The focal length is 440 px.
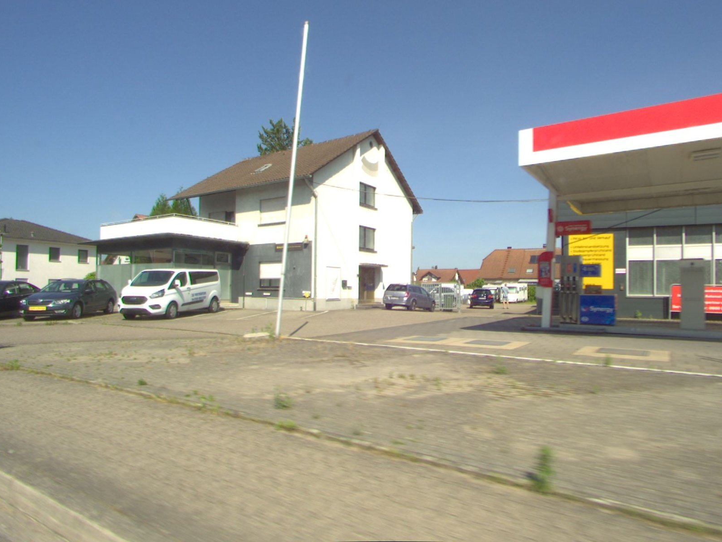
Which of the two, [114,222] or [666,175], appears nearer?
[666,175]

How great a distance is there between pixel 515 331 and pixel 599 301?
98.4 inches

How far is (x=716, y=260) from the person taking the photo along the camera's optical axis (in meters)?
17.6

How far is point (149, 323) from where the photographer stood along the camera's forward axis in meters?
15.9

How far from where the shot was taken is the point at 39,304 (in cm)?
1645

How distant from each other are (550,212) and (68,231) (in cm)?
4863

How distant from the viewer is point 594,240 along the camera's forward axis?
64.6 feet

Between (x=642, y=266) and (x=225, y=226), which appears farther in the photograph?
(x=225, y=226)

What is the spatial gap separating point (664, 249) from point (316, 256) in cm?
1596

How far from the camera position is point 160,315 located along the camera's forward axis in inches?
755

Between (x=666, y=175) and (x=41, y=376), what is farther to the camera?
(x=666, y=175)

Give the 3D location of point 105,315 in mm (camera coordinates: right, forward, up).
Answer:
(-10120, 18272, -1723)

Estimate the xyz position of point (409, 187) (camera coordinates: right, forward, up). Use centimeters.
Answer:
(330, 2963, 535)

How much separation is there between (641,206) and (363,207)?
48.0 feet

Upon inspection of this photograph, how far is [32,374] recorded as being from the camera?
267 inches

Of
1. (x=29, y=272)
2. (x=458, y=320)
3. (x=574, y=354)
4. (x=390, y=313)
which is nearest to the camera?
(x=574, y=354)

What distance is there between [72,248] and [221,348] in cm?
4438

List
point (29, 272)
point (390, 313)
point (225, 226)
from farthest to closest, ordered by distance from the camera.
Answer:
1. point (29, 272)
2. point (225, 226)
3. point (390, 313)

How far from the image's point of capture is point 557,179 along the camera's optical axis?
12.0 m

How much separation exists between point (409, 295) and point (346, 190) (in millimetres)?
6568

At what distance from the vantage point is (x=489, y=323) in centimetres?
1642

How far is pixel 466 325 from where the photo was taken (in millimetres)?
15631

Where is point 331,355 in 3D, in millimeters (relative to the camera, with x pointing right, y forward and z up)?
(-495, 7516, -1380)
